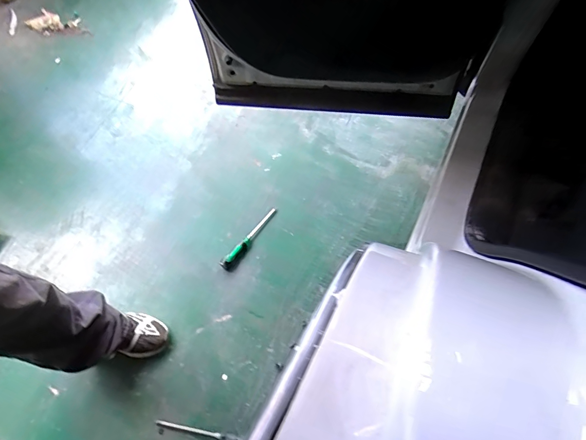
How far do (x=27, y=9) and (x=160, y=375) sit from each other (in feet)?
5.517

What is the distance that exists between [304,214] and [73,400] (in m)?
0.834

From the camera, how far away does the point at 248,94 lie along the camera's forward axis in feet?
3.233

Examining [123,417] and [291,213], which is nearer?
[123,417]

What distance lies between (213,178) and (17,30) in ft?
3.714

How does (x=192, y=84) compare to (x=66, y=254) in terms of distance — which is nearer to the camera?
(x=66, y=254)

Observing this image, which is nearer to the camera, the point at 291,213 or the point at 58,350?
the point at 58,350

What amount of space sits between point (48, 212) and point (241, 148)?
0.678m

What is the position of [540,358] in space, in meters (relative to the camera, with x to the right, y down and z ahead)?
(0.154, 0.086, 0.226)

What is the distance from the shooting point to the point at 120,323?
94.6cm

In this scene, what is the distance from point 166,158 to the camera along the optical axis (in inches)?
51.90

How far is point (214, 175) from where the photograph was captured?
130.4 cm

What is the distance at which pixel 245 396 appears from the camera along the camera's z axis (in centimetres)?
94.6

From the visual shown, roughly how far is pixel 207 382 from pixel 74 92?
1204 mm

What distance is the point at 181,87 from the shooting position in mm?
1467

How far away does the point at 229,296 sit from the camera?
109.8cm

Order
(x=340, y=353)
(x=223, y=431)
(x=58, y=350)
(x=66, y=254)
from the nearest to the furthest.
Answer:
(x=340, y=353), (x=58, y=350), (x=223, y=431), (x=66, y=254)

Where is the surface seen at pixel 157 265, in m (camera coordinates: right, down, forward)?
(-0.422, 0.141, 1.136)

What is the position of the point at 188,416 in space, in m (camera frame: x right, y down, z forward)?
(-0.267, 0.504, 0.932)

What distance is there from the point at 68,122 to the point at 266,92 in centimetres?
83.4

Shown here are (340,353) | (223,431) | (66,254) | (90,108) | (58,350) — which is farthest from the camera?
(90,108)

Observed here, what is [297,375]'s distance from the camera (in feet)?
0.726

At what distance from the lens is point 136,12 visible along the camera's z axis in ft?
5.372
